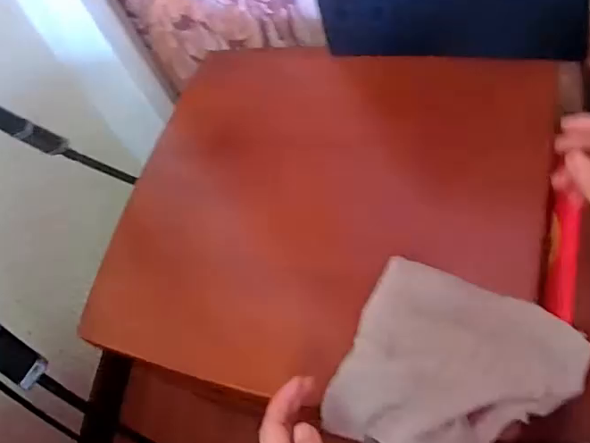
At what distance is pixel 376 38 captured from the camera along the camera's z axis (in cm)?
60.4

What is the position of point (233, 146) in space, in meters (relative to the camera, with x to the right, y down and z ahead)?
(-0.076, -0.088, 0.659)

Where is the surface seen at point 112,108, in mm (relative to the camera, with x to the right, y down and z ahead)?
(-341, -189, 941)

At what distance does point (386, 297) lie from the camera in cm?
44.2

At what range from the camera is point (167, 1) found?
82.9 cm

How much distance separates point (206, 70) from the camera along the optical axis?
72.4 cm

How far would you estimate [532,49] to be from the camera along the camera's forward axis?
0.549 meters

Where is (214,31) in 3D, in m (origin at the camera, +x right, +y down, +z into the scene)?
(-0.144, -0.293, 0.843)

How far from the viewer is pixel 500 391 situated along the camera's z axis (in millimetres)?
371

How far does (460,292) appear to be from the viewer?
421 mm

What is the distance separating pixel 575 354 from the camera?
14.69 inches

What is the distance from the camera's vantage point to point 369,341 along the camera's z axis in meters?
0.431
